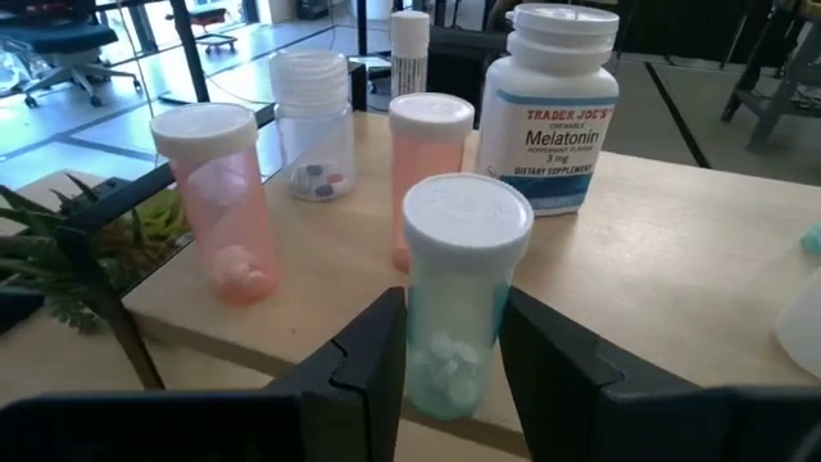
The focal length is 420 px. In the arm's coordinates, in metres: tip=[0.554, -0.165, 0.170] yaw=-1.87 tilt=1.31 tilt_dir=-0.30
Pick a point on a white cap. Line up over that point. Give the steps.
White cap: pixel (467, 212)
Where the gripper would land: (460, 303)
Gap right in the picture ≈ -0.001 m
Gap up in the picture ≈ -0.006 m, after correcting for the viewing angle (in raw pixels, the point is above the landing spot)
Picture right, in the arm's axes = (cos(yaw), sin(yaw)) = (cos(-1.87), sin(-1.87)) = (-0.295, -0.956)
Picture up, in the arm's axes = (-sin(yaw), cos(yaw)) = (0.956, -0.295)
Move = gap right * picture right + gap up * picture up = -0.001 * (-0.295, -0.956) + (-0.006) * (0.956, -0.295) = (-0.005, 0.003) m
Target = tip + move = (0.554, -0.165) + (-0.005, 0.003) = (0.549, -0.162) m
Distance to move = sqrt((-0.005)^2 + 0.003^2) = 0.006 m
Lined up already (within 0.02 m)? 0.006 < 0.02, so yes
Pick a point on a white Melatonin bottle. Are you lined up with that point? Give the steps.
White Melatonin bottle: pixel (552, 109)
Where the gripper would land: (460, 303)
Gap right in the picture ≈ 0.040 m
Gap up in the picture ≈ 0.078 m
Picture right, in the arm's axes = (cos(yaw), sin(yaw)) = (cos(-1.87), sin(-1.87)) = (-0.295, -0.956)
Picture up, in the arm's axes = (-sin(yaw), cos(yaw)) = (0.956, -0.295)
Move = gap right * picture right + gap up * picture up = 0.040 * (-0.295, -0.956) + 0.078 * (0.956, -0.295) = (0.063, -0.061) m
Target = tip + move = (0.554, -0.165) + (0.063, -0.061) = (0.617, -0.226) m
Distance to move = sqrt(0.063^2 + (-0.061)^2) = 0.088 m
Lined up (within 0.02 m)? 0.088 >= 0.02, so no
